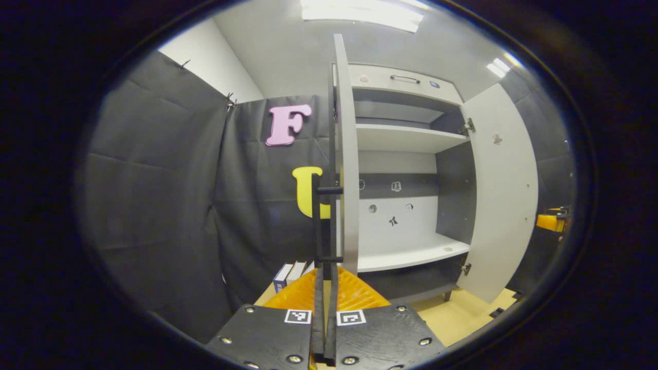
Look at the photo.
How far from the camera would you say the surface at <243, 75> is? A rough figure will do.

about 1614mm

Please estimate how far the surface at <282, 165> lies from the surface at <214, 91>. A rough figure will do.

about 941mm

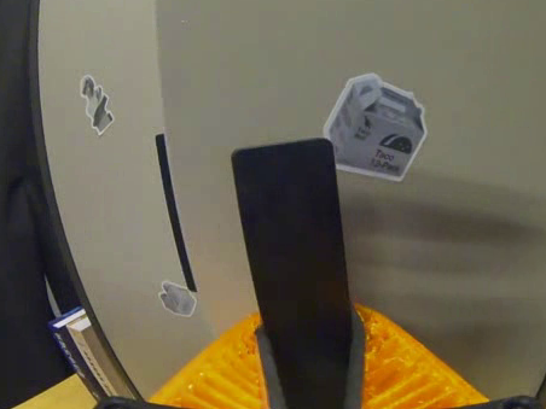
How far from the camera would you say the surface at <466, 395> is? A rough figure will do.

about 86mm

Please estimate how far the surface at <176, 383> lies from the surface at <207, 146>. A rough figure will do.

about 95mm

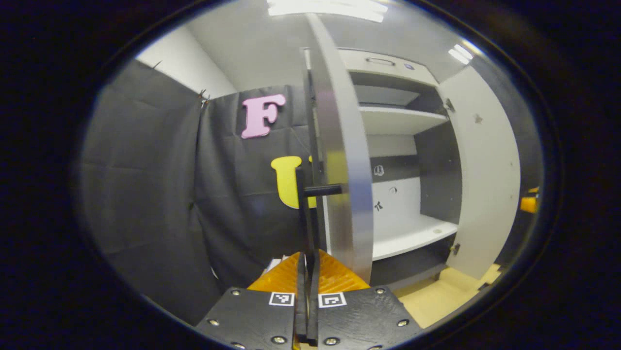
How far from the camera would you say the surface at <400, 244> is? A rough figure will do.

about 437mm

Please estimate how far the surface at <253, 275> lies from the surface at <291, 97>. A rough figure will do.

about 1330mm

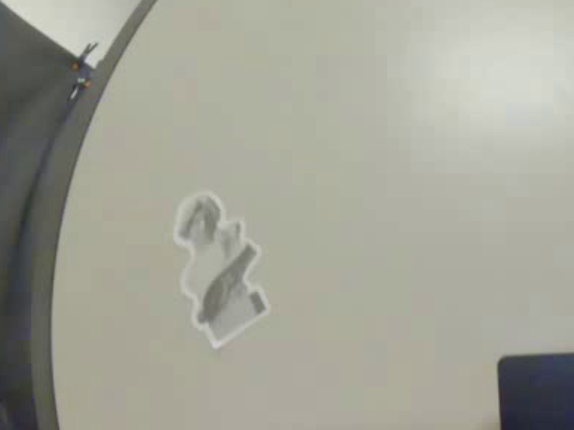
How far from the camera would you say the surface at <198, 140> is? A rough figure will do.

about 216mm

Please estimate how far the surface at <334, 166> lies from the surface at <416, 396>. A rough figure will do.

about 99mm

